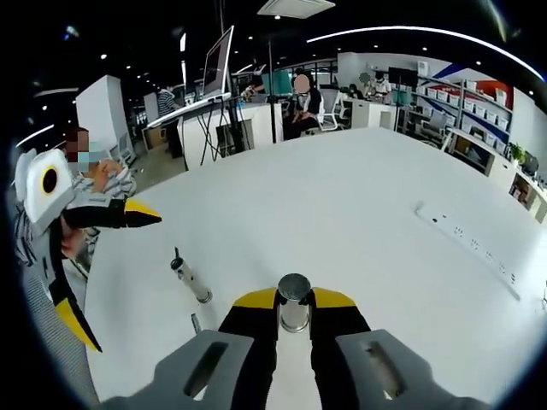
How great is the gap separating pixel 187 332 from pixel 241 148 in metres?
0.734

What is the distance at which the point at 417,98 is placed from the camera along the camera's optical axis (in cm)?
298.2

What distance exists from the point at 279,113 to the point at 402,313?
2.032 meters

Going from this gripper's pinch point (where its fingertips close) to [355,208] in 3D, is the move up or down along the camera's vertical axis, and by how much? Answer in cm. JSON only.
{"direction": "up", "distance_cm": 6.2}

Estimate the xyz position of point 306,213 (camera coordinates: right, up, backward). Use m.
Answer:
(0.032, -0.007, -0.265)

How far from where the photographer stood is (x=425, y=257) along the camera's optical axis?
0.588ft

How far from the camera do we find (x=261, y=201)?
11.73 inches

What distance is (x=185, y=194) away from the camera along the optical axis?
334 mm

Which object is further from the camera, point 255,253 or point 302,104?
point 302,104

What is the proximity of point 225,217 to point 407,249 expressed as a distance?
267 millimetres

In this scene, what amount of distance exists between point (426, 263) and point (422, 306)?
64mm

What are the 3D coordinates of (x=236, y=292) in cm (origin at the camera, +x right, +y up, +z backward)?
(-5.0, -8.7, -17.0)

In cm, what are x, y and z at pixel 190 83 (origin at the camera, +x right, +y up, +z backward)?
(-224.6, 299.9, -308.3)

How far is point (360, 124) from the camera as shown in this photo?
2748 millimetres

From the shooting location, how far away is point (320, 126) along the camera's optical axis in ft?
6.757

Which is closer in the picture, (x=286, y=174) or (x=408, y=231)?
(x=408, y=231)

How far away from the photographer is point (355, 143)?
0.536 metres

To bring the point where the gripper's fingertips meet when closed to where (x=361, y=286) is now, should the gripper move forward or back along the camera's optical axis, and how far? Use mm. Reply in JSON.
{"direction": "forward", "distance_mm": 40}

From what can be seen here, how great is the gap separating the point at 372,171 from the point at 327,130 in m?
2.001

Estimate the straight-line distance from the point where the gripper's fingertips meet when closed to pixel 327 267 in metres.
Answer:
0.078

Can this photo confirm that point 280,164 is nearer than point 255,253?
No

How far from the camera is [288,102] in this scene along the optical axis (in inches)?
82.06

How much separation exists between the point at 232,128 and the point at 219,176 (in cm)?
39.5

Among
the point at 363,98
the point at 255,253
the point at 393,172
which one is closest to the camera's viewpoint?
the point at 255,253

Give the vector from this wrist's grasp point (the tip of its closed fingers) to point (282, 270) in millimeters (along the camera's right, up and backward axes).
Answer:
(-6, -6, -66)

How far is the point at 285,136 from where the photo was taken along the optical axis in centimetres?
211.3

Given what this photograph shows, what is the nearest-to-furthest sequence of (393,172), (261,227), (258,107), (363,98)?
(261,227) → (393,172) → (258,107) → (363,98)
